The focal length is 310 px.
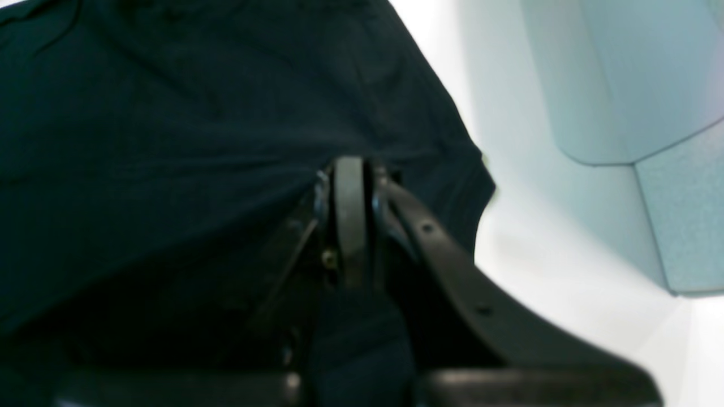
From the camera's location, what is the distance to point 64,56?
0.233 m

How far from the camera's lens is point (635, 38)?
0.797 ft

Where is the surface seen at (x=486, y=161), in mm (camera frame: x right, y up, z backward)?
(96, 33, -242)

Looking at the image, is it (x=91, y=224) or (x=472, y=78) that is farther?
(x=472, y=78)

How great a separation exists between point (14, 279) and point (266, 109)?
7.42 inches

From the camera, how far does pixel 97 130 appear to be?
21.7 cm

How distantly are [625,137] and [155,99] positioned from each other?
373mm

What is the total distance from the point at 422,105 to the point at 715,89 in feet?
0.607

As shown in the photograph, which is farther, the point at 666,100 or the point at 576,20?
the point at 576,20

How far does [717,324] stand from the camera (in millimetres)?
222

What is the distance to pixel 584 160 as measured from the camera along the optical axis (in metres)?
0.250

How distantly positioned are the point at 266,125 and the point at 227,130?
2.8 centimetres

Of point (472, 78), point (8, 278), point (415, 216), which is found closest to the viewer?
point (415, 216)

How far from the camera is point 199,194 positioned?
0.211 meters

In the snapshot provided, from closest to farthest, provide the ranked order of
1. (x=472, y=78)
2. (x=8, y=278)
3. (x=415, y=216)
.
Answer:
(x=415, y=216) → (x=8, y=278) → (x=472, y=78)

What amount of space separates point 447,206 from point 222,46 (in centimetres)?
21.9

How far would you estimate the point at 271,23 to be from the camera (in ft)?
0.858

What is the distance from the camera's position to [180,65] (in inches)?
9.45

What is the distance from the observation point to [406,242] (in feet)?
0.266

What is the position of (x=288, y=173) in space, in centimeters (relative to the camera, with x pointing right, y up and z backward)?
(-5.3, 2.2, -22.2)

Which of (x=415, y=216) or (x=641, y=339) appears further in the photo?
(x=641, y=339)

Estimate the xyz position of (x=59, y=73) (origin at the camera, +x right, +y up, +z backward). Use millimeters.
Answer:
(-227, 97, -228)

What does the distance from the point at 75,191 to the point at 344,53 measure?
217mm
